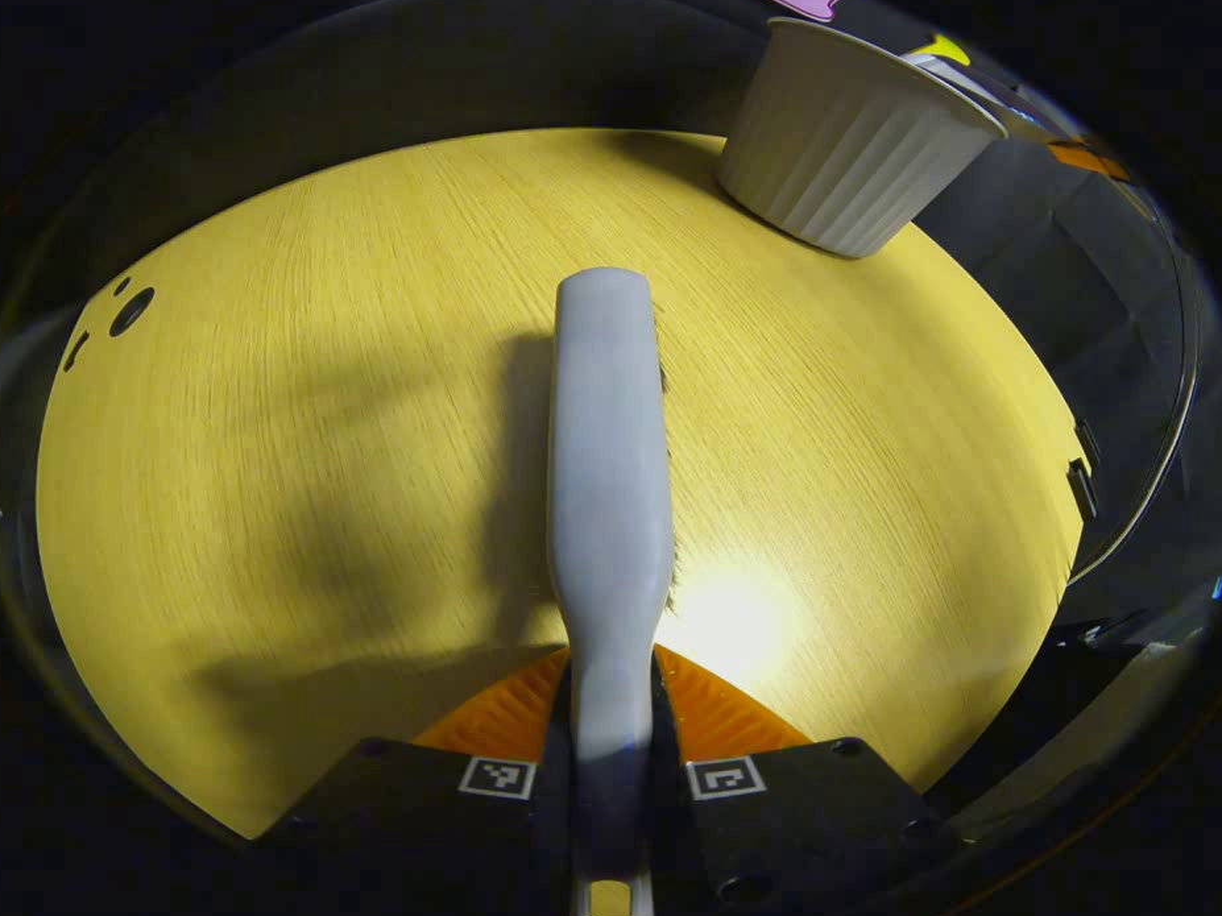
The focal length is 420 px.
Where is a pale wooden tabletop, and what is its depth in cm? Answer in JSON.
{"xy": [323, 419], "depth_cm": 15.8}
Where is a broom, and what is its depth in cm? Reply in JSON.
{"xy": [608, 444], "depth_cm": 12.1}
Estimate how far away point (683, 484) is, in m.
0.185
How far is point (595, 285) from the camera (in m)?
0.136
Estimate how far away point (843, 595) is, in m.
0.181
